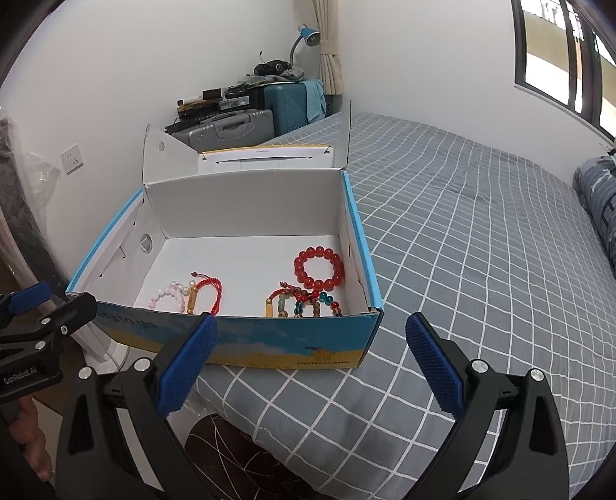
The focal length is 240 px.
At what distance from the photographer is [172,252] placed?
1.200ft

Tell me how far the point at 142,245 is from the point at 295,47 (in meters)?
1.416

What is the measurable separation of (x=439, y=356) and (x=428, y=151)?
98.0cm

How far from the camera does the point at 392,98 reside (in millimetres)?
1043

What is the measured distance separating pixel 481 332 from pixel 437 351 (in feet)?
0.832

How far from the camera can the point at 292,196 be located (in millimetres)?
347

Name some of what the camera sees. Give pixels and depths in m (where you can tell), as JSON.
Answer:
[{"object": "bed", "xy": [481, 239], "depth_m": 0.412}, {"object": "gold tube", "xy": [192, 300], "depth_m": 0.291}, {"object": "red bead bracelet", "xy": [318, 268]}, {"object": "open cardboard box", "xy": [246, 200], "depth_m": 0.350}, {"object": "rolled blue quilt", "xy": [597, 208]}]

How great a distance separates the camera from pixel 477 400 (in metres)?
0.047

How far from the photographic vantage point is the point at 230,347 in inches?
7.55

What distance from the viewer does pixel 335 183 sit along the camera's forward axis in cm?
33.2

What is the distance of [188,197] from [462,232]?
52.3 cm

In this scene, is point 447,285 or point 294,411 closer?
point 294,411

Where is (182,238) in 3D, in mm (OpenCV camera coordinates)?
(-246, -23, 393)

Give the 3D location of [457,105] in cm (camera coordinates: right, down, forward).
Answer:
(71.4, -72.2, 85.8)

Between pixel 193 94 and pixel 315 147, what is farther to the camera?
pixel 193 94

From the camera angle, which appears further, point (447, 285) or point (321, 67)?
point (321, 67)

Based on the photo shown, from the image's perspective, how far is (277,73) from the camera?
93.7 cm

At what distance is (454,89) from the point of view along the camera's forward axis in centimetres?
81.5
